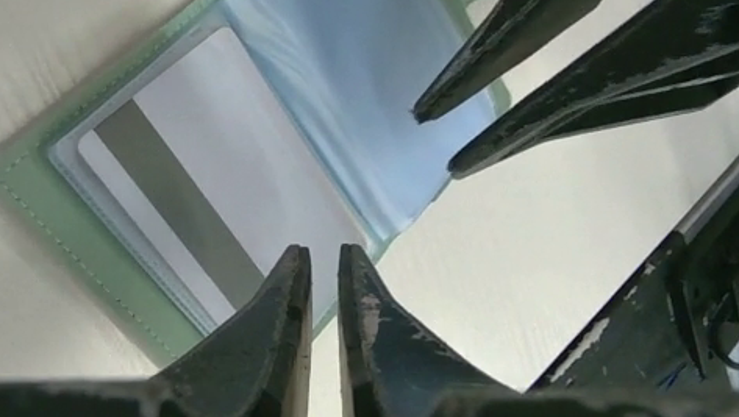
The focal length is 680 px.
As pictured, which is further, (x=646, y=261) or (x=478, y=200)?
(x=646, y=261)

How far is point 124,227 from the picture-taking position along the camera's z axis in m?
0.176

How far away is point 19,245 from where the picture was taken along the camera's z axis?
16.0cm

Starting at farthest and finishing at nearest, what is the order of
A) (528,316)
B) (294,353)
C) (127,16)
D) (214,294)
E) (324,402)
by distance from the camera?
1. (528,316)
2. (324,402)
3. (214,294)
4. (127,16)
5. (294,353)

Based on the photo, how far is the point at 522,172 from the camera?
28.0cm

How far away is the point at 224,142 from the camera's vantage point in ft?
0.631

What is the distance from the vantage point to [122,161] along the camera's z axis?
174mm

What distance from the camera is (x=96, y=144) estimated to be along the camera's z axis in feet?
0.555

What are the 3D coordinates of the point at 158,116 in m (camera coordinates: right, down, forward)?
(-0.057, -0.025, 0.179)

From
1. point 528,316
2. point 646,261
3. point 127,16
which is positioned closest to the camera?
point 127,16

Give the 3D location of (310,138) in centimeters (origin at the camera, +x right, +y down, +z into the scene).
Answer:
(-1.9, -2.2, 21.1)

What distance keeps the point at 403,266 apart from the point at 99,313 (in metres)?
0.107

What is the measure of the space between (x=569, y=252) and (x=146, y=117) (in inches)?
7.88

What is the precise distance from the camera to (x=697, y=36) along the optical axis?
0.142m

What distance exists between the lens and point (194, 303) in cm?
19.1

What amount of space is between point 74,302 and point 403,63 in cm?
13.1

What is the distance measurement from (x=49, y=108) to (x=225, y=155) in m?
0.050

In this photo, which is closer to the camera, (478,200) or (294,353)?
(294,353)

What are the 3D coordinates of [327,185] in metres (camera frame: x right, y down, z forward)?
(-0.014, -0.008, 0.217)

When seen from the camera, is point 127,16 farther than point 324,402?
No

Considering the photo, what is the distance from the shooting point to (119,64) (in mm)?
171

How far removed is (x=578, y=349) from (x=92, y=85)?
23.9cm

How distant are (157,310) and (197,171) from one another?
0.131 ft
